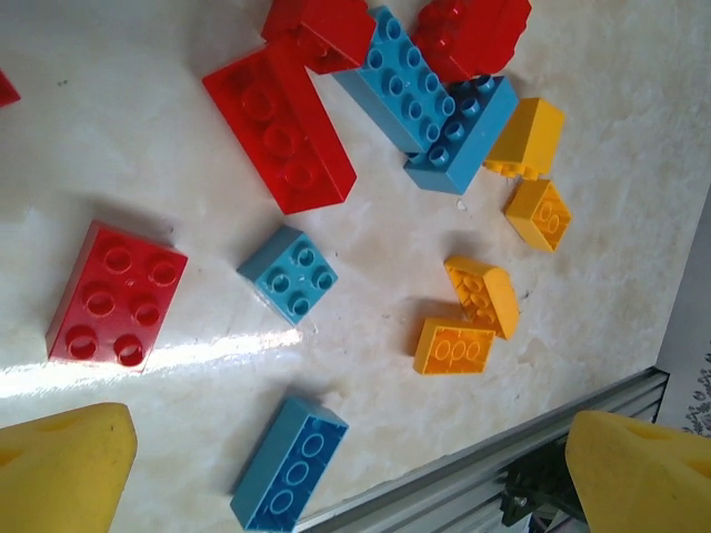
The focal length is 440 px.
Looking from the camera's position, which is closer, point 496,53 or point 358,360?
point 496,53

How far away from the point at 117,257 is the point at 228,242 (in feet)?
0.17

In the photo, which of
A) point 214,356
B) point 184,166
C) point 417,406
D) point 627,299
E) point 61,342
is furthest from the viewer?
point 627,299

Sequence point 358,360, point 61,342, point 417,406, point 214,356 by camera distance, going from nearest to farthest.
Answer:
1. point 61,342
2. point 214,356
3. point 358,360
4. point 417,406

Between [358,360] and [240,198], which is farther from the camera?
[358,360]

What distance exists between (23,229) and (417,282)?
0.651 feet

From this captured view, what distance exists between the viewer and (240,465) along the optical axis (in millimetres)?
227

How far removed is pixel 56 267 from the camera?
0.510 ft

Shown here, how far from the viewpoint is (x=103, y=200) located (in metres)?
0.16

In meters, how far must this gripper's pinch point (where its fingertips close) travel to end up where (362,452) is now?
0.21

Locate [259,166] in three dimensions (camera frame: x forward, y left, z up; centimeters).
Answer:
(18.1, 3.7, 4.3)

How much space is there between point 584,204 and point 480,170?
0.15 meters

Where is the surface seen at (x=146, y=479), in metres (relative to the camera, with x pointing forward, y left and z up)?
(0.197, 0.092, -0.095)

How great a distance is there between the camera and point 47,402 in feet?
0.54

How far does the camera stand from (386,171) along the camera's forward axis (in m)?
0.23

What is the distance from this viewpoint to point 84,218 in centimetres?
15.7

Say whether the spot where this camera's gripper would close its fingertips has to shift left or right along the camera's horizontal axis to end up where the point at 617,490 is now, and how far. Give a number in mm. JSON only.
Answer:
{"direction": "right", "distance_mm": 48}

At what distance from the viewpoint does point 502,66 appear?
0.22m

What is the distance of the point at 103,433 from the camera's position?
0.08m

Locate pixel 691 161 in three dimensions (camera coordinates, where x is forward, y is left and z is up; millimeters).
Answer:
(498, -396, 125)

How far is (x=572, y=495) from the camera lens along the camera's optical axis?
1.374ft

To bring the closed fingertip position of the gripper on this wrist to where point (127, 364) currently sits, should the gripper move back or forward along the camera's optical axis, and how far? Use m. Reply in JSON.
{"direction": "forward", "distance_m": 0.064}

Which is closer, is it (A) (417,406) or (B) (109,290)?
(B) (109,290)

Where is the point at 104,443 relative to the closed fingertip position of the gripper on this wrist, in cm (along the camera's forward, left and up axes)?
(-1.0, 4.8, 0.1)

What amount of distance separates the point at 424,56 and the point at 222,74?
102 mm

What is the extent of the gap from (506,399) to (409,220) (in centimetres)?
21.3

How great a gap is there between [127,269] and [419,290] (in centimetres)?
17.5
